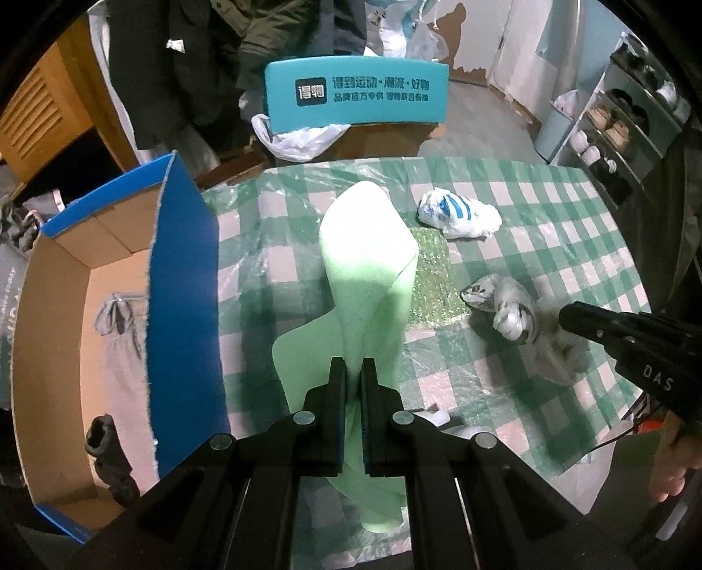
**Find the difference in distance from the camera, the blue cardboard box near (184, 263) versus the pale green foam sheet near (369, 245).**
The blue cardboard box near (184, 263) sits 5.2 cm further back.

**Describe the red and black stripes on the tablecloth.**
The tablecloth isn't striped in red and black; it has a green and white checked pattern.

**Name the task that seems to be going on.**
Handling or folding a pale green cloth

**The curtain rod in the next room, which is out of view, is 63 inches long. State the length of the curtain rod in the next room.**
63 inches

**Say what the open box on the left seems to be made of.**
It seems to be made of cardboard, with a blue outside and a plain brown inside.

